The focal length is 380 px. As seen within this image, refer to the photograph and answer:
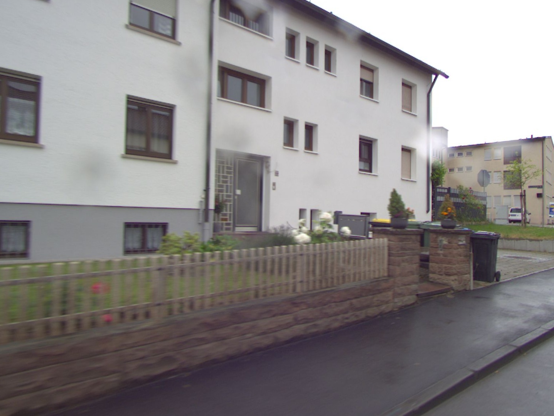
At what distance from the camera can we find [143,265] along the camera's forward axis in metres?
6.27

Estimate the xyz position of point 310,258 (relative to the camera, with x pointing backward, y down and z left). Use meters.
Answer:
(-5.15, 0.65, -0.45)

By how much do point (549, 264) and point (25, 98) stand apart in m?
12.3

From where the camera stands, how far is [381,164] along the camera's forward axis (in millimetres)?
14392

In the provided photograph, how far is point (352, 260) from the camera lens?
5485 mm

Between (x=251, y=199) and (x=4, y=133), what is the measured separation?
19.7ft

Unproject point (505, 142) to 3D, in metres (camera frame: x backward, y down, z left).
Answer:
(-53.56, -8.88, -32.23)

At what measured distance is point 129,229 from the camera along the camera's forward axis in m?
8.35

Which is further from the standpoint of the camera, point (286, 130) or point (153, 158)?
point (286, 130)

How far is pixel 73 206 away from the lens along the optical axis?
754 centimetres

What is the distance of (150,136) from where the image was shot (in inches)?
347

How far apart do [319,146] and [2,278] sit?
9.51 meters

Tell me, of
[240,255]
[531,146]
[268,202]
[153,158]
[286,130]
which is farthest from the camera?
[531,146]

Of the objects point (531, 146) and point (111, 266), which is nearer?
point (111, 266)

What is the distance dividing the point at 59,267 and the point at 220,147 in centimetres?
549

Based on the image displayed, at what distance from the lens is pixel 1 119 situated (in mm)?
6941

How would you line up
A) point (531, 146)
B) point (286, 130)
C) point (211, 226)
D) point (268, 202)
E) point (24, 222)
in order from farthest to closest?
point (531, 146) > point (286, 130) > point (268, 202) > point (211, 226) > point (24, 222)

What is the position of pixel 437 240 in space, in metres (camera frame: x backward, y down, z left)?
(-6.39, 0.53, -2.70)

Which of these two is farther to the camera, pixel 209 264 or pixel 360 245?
pixel 209 264

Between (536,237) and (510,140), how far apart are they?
47.1m

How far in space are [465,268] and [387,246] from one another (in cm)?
216

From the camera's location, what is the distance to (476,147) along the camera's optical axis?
56031 mm

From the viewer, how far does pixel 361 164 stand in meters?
14.3
